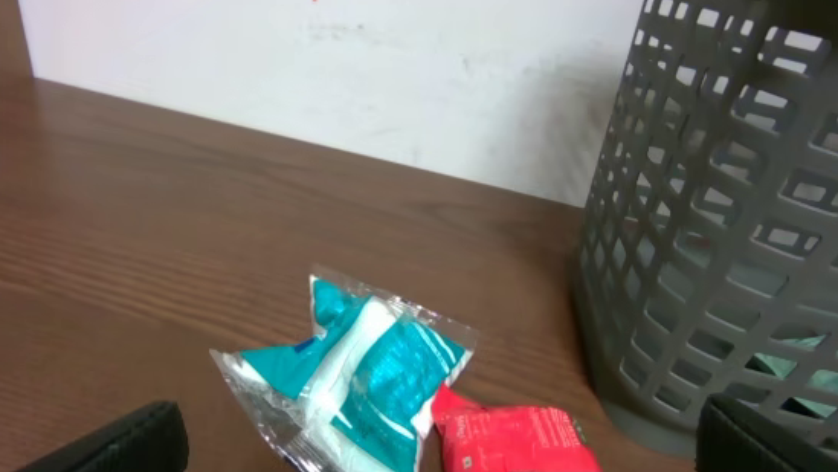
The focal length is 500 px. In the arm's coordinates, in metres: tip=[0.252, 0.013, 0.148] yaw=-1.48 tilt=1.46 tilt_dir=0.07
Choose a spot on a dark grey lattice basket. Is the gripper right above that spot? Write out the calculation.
Dark grey lattice basket: pixel (741, 277)
Going straight down, the gripper lands: below the image
Offset right in the image ≈ 0.159 m
Offset up in the image ≈ 0.130 m
Image right, in the arm's axes = (cos(yaw), sin(yaw)) = (cos(-1.48), sin(-1.48)) = (0.091, -0.996)
Image up, in the arm's axes = (-sin(yaw), cos(yaw)) = (0.996, 0.091)
Move = offset right × image right + offset up × image up = 0.159 × (0.091, -0.996) + 0.130 × (0.996, 0.091) = (0.144, -0.147) m
Target = tip + move = (0.252, 0.013) + (0.144, -0.147) = (0.396, -0.134) m
Distance to move = √(0.144² + (-0.147)²) = 0.206 m
Lined up (within 0.02 m)? 0.206 ≥ 0.02, so no
